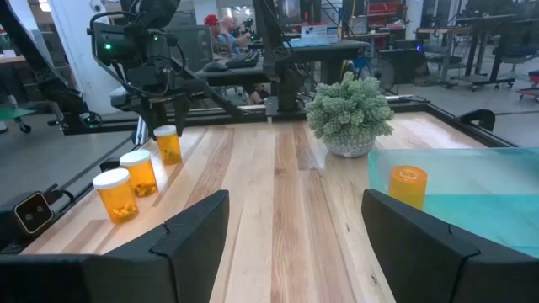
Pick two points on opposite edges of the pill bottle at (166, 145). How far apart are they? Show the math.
Actual size ≈ 4.1 cm
Edge pixels: (158, 148), (178, 142)
Size in pixels = sqrt((178 - 158)^2 + (148 - 142)^2) = 21 px
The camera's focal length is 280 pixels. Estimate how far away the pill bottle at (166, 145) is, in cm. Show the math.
Distance = focal length * actual size / size in pixels = 280 * 4.1 / 21 = 54.7 cm
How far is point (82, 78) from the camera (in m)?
3.427
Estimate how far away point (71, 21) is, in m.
3.226
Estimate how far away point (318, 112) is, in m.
0.481
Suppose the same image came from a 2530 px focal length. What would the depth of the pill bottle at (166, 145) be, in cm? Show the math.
Distance = focal length * actual size / size in pixels = 2530 * 4.1 / 21 = 494.0 cm
